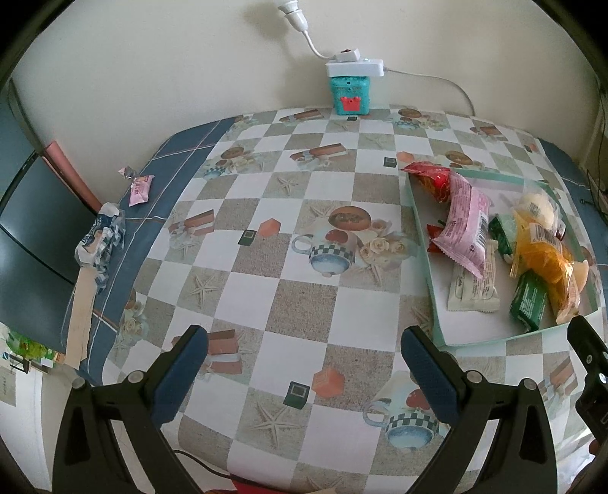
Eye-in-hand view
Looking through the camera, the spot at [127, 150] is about 26.4 inches away.
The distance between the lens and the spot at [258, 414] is 7.4 inches.
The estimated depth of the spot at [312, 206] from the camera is 12.0 inches.
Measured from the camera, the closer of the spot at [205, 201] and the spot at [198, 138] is the spot at [205, 201].
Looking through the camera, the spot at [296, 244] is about 11.0 inches away.
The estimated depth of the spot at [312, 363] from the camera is 8.1 inches.
